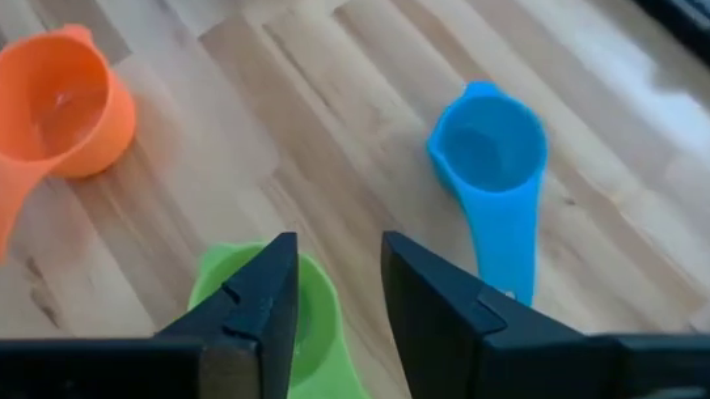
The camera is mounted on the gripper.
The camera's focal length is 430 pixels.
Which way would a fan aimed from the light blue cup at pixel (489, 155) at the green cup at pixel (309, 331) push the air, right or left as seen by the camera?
left
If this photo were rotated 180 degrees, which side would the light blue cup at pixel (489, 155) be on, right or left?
left
